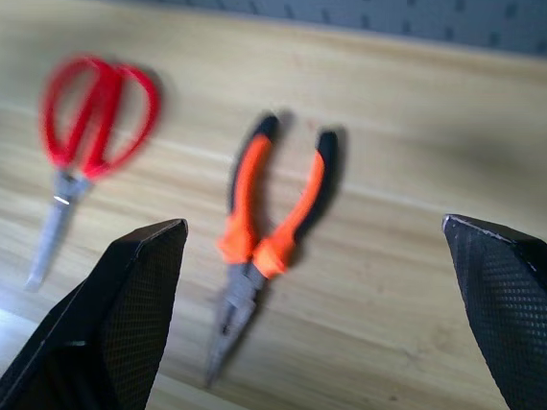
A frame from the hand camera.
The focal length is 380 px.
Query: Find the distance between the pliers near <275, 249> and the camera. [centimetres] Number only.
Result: 21.1
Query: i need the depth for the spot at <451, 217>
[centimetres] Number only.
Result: 9.9
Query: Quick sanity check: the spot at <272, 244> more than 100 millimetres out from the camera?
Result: yes
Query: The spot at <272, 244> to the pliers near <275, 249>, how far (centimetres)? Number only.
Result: 0.4
